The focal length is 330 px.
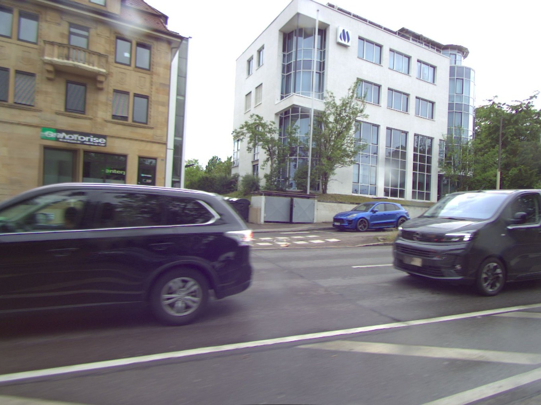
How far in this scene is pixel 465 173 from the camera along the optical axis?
104ft

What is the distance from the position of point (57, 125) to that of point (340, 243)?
632 inches

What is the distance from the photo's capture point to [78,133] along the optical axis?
1849 cm

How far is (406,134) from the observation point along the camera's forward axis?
100.0 feet

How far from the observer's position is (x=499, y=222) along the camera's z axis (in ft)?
18.7

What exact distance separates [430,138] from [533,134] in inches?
657

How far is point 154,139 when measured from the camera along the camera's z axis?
21055mm

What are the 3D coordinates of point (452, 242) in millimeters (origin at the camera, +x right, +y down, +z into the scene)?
(3124, 663, 5589)

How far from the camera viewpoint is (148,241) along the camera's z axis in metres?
3.86

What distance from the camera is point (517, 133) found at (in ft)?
130

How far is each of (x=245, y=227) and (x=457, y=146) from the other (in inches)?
1242

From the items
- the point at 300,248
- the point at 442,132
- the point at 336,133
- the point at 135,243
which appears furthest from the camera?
the point at 442,132

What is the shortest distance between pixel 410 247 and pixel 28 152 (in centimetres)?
2015

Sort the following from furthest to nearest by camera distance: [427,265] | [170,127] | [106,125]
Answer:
[170,127]
[106,125]
[427,265]

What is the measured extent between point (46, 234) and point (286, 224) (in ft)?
49.5

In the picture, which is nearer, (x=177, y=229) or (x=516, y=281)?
(x=177, y=229)

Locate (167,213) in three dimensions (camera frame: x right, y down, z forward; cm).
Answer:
(-123, 12, 405)

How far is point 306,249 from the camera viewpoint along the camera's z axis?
9841mm

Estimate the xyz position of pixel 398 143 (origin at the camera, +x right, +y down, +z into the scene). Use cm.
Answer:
(1179, -517, 3016)

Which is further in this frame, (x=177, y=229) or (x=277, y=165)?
(x=277, y=165)

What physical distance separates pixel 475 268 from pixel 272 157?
63.0 feet

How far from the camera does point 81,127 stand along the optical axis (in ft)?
63.3
